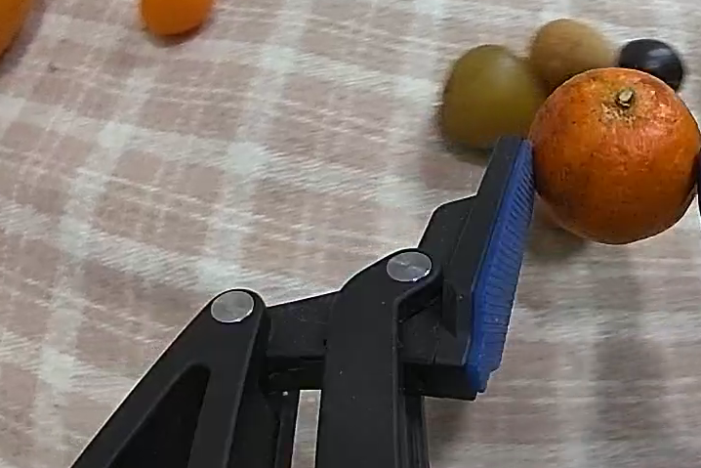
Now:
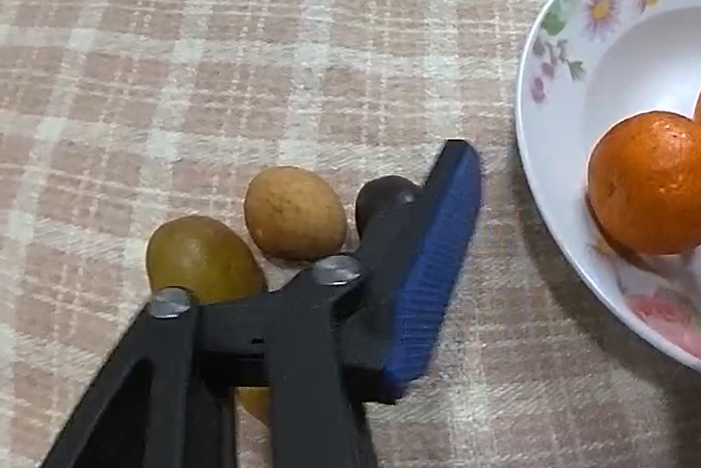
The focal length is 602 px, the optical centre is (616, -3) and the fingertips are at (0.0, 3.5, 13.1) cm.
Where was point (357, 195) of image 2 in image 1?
[620, 51]
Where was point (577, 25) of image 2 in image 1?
out of view
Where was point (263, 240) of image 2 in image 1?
[555, 70]
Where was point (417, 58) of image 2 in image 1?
out of view
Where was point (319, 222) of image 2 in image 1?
[604, 58]
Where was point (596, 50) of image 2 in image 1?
out of view
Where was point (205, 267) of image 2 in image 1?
[517, 81]
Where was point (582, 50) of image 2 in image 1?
out of view
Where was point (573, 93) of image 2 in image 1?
out of view
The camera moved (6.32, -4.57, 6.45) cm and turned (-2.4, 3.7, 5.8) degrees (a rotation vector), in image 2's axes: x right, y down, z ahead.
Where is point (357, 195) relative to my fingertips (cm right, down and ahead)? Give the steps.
In image 1: (620, 51)
Lens distortion: too large to triangulate
Estimated depth ≈ 15.3 cm
Right of the camera ≈ -7.3 cm
Down from the camera ≈ 5.6 cm
Offset = (right, down, depth) - fingertips = (-7.3, 5.6, 15.3) - (0.0, 3.5, 13.1) = (-7.3, 2.1, 2.2) cm
Between the fingers? no
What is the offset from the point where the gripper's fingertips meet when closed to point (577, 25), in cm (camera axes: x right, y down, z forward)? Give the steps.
In image 1: out of view, so can't triangulate
Estimated depth ≈ 20.3 cm
Right of the camera = (x - centre x) · depth / focal length = (577 - 616) · 20.3 / 602 = -1.3 cm
Down from the camera = (y - centre y) · depth / focal length = (25 - (-3)) · 20.3 / 602 = 0.9 cm
Offset = (right, down, depth) - fingertips = (-1.3, 0.9, 20.3) - (0.0, 3.5, 13.1) = (-1.3, -2.6, 7.2) cm
Between the fingers? no
